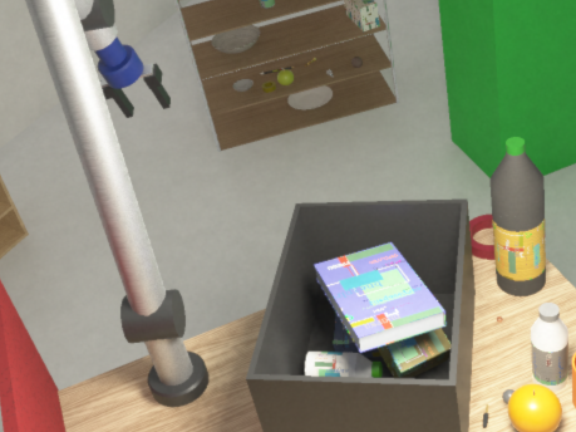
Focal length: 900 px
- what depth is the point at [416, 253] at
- I'd say 5.3 ft.
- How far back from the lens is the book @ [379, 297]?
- Its depth is about 4.7 ft.
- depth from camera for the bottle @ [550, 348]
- About 4.6 ft from the camera.
